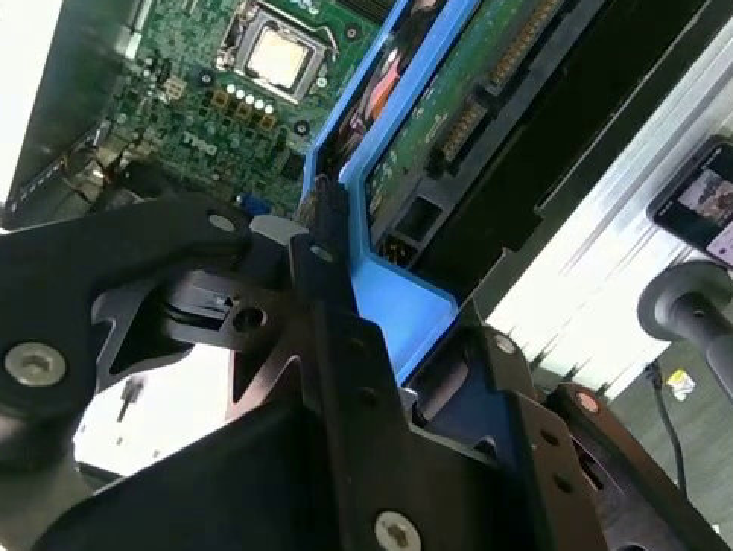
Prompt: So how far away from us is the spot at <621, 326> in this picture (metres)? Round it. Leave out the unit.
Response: 0.56

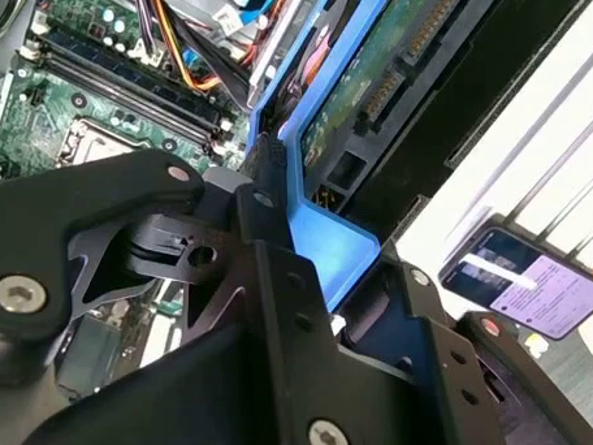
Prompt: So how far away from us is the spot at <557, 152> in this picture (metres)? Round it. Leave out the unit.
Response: 0.44

